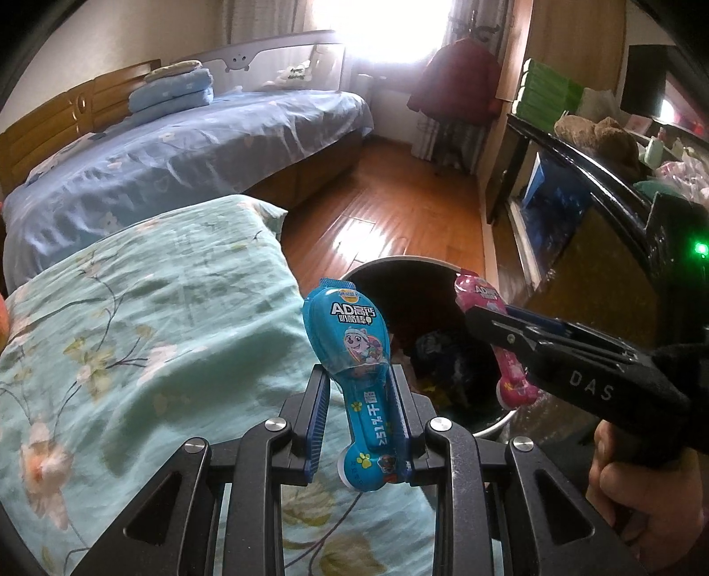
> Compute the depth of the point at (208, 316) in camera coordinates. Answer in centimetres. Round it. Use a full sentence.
Judging by eye, the point at (208, 316) is 19 centimeters from the camera.
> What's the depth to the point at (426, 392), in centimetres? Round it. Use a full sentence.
In camera coordinates, the point at (426, 392) has a depth of 28 centimeters.
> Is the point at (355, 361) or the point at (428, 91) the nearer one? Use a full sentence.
Comparing the point at (355, 361) and the point at (428, 91), the smaller distance from the camera belongs to the point at (355, 361).
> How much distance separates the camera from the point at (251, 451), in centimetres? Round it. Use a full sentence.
The camera sees the point at (251, 451) at a depth of 6 centimeters.
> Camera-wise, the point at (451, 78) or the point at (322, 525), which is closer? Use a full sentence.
Between the point at (451, 78) and the point at (322, 525), the one that comes first in depth is the point at (322, 525).
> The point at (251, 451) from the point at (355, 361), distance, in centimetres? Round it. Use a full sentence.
distance from the point at (251, 451) to the point at (355, 361) is roughly 6 centimeters
